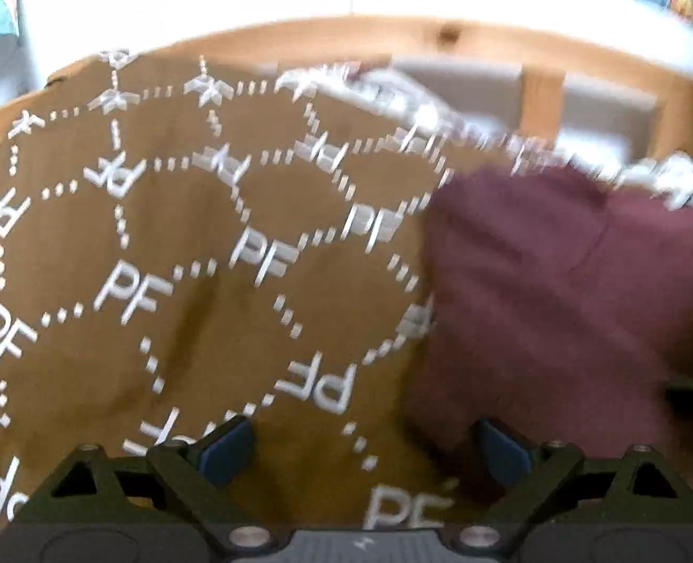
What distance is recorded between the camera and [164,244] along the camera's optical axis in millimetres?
188

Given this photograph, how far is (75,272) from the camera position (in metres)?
0.160

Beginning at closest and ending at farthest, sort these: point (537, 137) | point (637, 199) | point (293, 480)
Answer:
point (293, 480), point (637, 199), point (537, 137)

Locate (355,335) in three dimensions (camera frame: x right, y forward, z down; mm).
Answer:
(4, 199, 28)

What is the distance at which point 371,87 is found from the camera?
354mm

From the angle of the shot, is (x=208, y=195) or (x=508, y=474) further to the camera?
(x=208, y=195)

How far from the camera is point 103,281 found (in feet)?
0.538

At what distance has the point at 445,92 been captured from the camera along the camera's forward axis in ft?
1.291

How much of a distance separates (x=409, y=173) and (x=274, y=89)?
0.128m

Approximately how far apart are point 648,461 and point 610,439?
8.2cm

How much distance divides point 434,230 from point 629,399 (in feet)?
0.478

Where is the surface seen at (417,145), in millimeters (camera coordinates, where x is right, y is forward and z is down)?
(55, 297, -110)

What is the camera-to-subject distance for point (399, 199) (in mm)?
259

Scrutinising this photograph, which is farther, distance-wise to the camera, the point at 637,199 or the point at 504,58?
the point at 504,58

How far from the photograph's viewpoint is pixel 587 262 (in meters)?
0.204

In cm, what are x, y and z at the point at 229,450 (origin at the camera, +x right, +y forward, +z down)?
(-3.9, 11.6, 5.4)

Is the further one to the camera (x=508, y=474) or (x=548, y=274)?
(x=548, y=274)

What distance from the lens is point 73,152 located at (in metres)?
0.188

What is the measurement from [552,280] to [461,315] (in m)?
0.063

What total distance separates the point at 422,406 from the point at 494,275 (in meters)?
0.081

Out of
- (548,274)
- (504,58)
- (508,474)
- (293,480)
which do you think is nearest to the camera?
(508,474)

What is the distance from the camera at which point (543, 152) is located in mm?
338

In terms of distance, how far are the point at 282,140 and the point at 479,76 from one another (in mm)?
256
